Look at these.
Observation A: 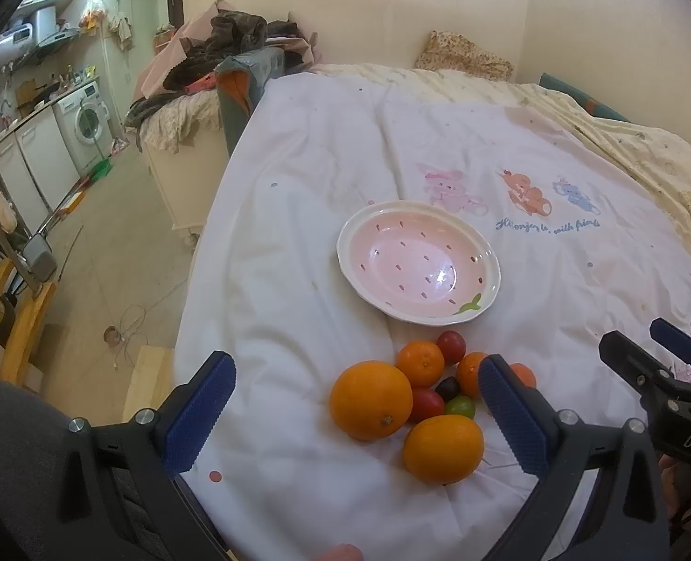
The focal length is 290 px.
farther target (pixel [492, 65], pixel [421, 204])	pixel [492, 65]
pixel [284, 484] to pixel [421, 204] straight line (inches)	14.6
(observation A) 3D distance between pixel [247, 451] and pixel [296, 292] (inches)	6.2
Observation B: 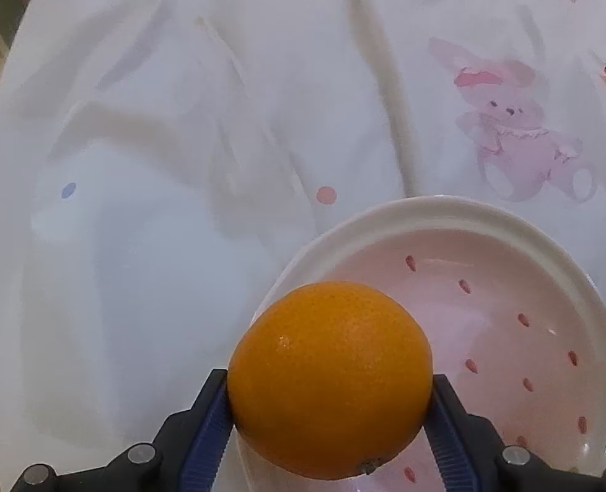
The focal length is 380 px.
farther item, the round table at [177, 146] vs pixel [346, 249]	round table at [177, 146]
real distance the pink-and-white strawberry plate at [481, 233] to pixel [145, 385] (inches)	7.1
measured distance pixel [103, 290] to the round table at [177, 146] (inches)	3.6
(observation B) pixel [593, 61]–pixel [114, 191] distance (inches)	16.4
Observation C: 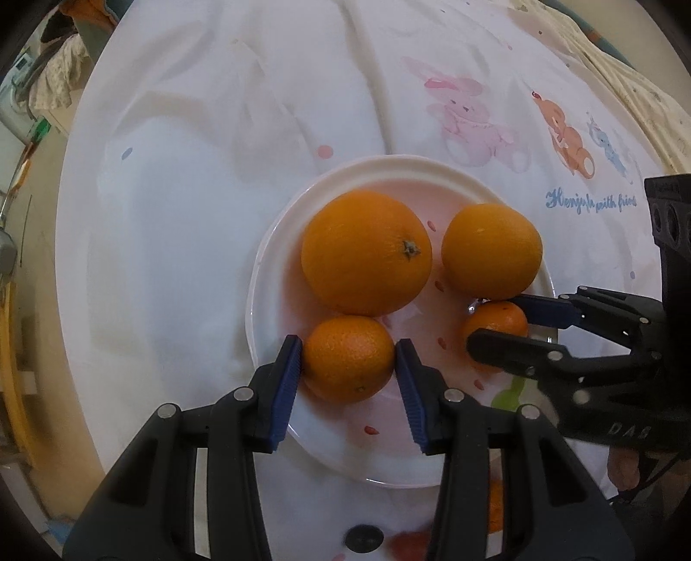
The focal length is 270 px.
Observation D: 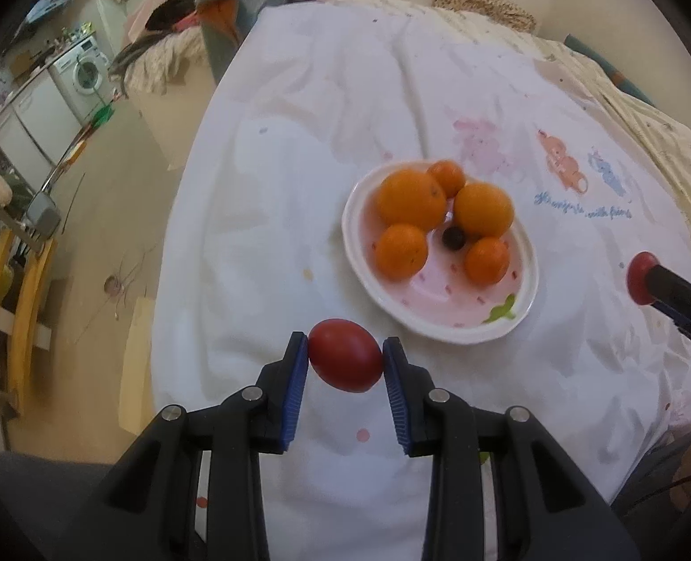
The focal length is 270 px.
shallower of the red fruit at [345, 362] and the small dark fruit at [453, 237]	red fruit
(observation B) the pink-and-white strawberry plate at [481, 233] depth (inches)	7.2
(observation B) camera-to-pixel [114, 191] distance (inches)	7.4
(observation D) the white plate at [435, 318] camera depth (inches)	8.4
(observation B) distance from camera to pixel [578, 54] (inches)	10.4
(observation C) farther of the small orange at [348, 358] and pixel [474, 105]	pixel [474, 105]
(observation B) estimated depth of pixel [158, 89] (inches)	8.6
